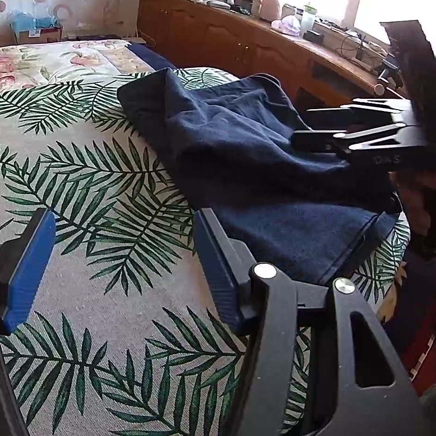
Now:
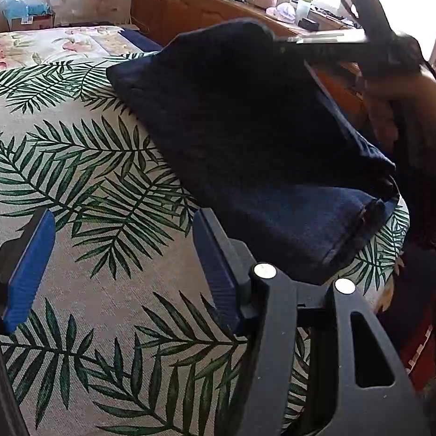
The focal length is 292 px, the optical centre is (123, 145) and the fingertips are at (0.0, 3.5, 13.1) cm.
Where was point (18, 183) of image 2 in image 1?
[34, 204]
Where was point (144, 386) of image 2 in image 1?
[154, 394]
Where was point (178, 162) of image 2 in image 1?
[186, 183]
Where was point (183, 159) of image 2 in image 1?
[191, 181]
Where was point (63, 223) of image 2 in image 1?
[78, 243]
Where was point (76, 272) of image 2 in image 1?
[90, 289]
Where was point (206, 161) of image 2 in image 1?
[212, 181]
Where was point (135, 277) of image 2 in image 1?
[145, 294]
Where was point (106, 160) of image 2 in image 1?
[117, 182]
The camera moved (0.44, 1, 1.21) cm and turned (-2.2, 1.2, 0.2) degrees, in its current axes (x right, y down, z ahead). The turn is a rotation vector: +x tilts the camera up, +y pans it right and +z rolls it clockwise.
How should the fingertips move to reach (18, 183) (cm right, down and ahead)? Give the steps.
Same point in image 1: (34, 204)
Lens distortion: too large to triangulate
Depth by eye ≈ 22.3 cm
Right of the camera ≈ -8.5 cm
Down from the camera ≈ 3.1 cm
Offset = (right, down, depth) - fingertips = (-8.5, 3.1, 22.3) - (0.0, 3.5, 13.1) = (-8.5, -0.4, 9.2) cm
If I closed now, would that point be between the fingertips? no
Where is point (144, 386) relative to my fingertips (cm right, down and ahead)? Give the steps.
Same point in image 1: (154, 394)
Lens distortion: too large to triangulate
Depth by eye ≈ 11.7 cm
Right of the camera ≈ 1.2 cm
Down from the camera ≈ 13.0 cm
Offset = (right, down, depth) - fingertips = (1.2, 13.0, 11.7) - (0.0, 3.5, 13.1) = (1.2, 9.5, -1.4) cm
If I closed now, would that point be between the fingertips? no
